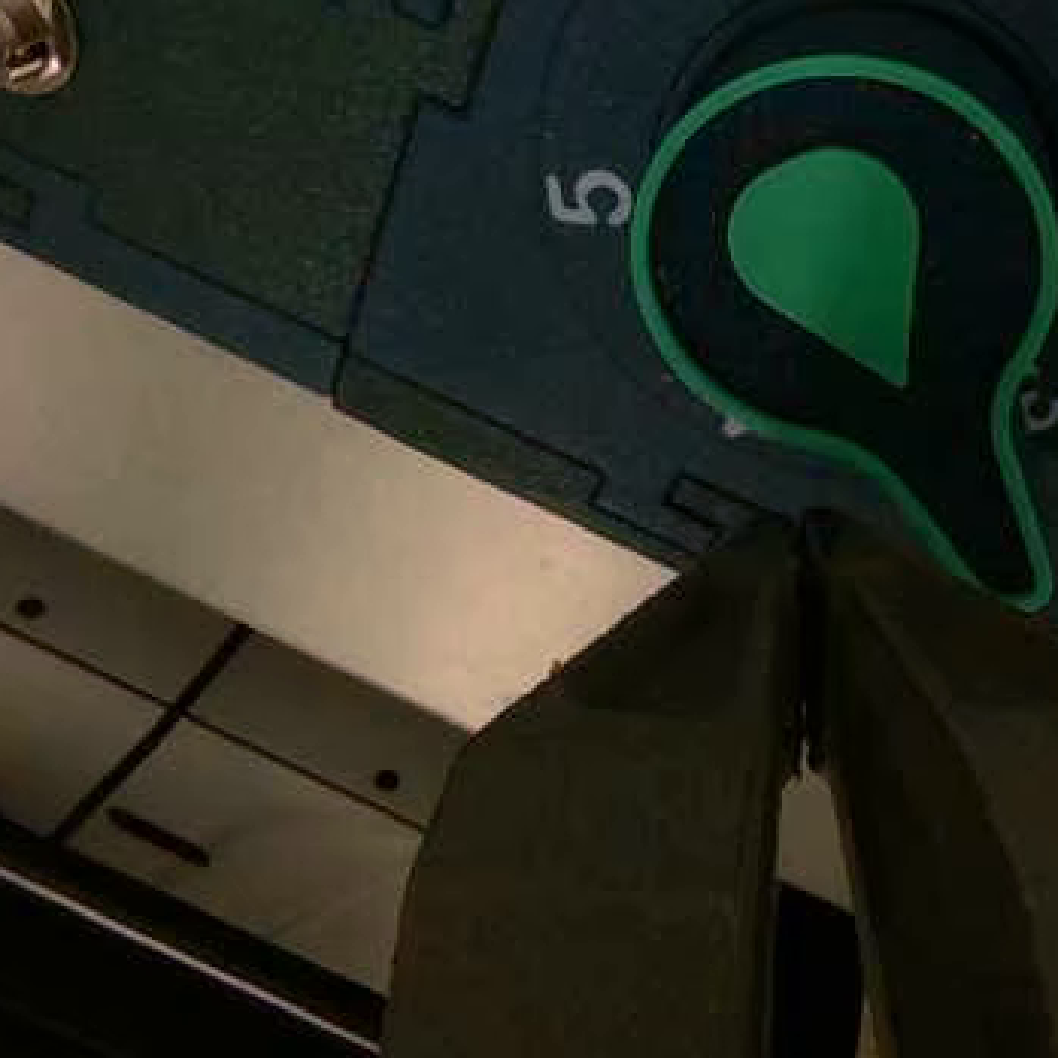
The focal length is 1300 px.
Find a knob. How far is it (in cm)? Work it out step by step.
Location: (844, 292)
Edge pixels: (640, 317), (1046, 332)
Span in pixels = √((1046 − 640)² + (332 − 317)²) = 406 px
Physical span ≈ 3.9 cm
Depth = focal length × physical span / span in pixels = 1300 × 3.9 / 406 = 12.5 cm
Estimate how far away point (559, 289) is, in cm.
15.4
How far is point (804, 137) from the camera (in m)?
0.12
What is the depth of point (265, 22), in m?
0.15
